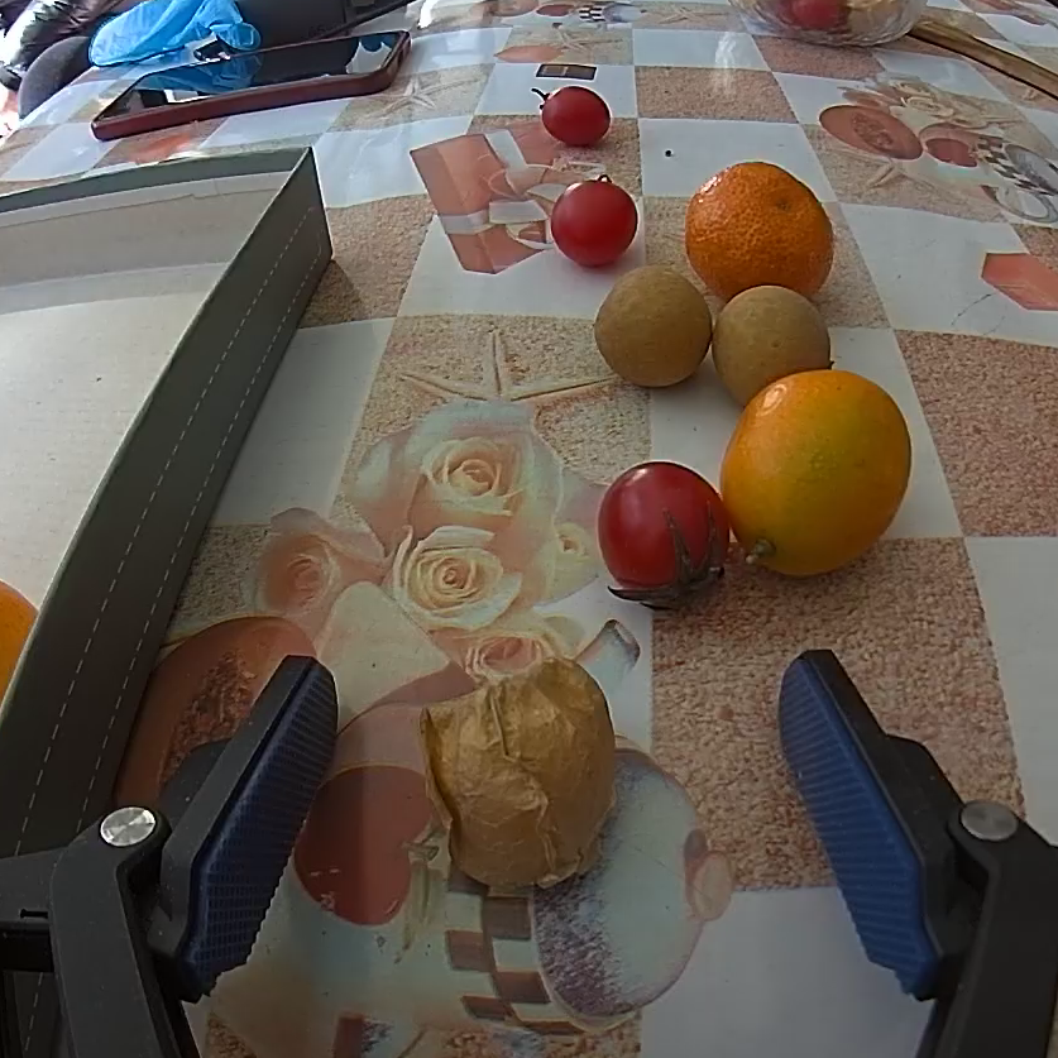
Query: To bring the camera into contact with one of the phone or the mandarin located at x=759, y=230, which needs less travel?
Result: The mandarin
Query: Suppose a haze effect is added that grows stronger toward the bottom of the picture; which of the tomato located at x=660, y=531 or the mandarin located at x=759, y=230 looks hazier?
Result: The tomato
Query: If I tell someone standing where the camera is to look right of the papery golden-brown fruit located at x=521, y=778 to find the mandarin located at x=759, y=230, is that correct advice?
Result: Yes
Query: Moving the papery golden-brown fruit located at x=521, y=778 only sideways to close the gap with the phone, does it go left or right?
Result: Left
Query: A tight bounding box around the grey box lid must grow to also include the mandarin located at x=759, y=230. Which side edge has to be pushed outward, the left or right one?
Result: Right
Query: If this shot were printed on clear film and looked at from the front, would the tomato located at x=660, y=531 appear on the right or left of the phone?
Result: Right
